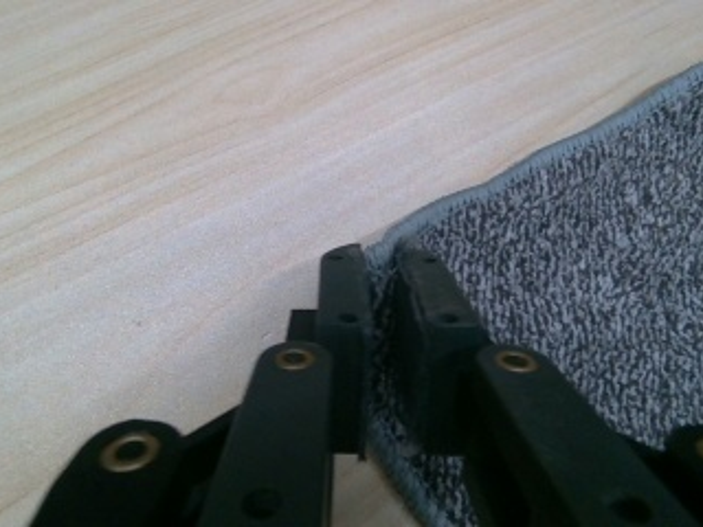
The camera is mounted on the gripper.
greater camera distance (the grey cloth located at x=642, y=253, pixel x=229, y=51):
pixel x=229, y=51
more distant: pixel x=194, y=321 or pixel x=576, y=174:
pixel x=576, y=174
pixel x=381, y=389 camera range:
0.091m
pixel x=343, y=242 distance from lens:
0.121m
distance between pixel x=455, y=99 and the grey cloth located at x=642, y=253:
0.066m
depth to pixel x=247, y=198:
0.123m
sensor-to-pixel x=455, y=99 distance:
0.140m
